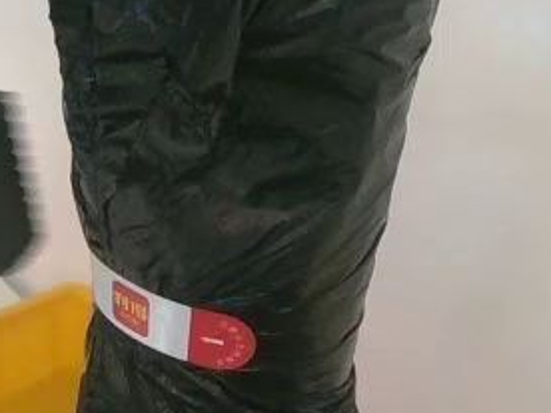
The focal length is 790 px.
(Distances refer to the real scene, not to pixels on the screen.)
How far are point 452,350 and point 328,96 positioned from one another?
277 mm

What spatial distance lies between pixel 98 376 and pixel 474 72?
22.2 centimetres

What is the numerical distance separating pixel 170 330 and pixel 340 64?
0.151ft

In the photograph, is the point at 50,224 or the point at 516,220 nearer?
the point at 516,220

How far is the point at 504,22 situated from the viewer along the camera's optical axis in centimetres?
29.8

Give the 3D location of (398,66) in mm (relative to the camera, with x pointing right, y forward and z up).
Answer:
(15, 102, 17)

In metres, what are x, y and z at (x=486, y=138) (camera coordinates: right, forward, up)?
(0.080, 0.315, 0.026)

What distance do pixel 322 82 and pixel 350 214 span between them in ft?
0.064

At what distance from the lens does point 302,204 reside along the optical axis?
104 millimetres

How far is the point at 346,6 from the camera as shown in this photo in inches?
3.75

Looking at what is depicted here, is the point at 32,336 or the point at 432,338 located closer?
the point at 432,338

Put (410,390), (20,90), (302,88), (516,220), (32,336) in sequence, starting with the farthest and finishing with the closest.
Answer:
(20,90)
(32,336)
(410,390)
(516,220)
(302,88)

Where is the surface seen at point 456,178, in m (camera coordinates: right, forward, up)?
(0.073, 0.331, 0.011)

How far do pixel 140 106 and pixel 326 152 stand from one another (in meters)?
0.024

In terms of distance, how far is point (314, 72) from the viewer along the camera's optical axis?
0.098m

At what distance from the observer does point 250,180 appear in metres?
0.102

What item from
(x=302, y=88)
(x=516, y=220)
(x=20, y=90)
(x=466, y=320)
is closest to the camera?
(x=302, y=88)

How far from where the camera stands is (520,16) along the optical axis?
11.52 inches

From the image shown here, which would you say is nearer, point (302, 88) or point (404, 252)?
point (302, 88)

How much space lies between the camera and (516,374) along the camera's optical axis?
1.090 feet

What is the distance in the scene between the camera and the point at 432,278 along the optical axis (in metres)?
0.353

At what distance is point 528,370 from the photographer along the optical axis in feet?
1.070

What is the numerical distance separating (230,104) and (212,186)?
11mm
